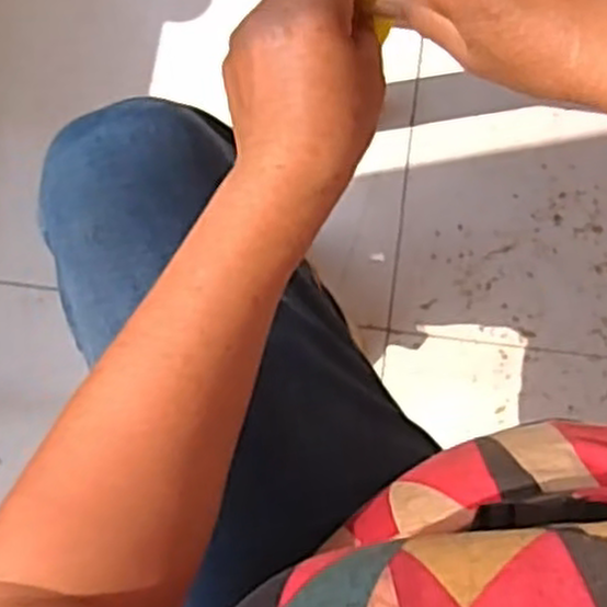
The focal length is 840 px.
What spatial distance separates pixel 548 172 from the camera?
0.912 meters

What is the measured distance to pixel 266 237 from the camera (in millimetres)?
351

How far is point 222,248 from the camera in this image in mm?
352

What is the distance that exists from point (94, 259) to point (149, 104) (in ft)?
0.308

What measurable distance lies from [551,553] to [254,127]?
21.5cm

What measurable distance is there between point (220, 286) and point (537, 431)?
18.8 centimetres

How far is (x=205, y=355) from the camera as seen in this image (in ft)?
1.122

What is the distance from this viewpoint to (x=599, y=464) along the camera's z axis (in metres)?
0.396

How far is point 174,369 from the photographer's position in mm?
340

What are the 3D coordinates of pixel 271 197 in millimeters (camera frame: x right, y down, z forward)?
(-13, -45, 353)

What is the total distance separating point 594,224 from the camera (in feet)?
2.962

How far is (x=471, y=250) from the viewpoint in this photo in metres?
0.908

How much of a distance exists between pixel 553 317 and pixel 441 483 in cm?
52.7

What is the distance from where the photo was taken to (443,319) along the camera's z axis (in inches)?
35.44

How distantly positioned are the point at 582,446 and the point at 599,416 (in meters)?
0.497

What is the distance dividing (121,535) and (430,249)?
0.636 m

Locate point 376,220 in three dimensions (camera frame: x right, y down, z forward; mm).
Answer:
(83, -94, 925)

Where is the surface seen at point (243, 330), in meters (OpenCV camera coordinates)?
(-0.023, 0.010, 0.351)
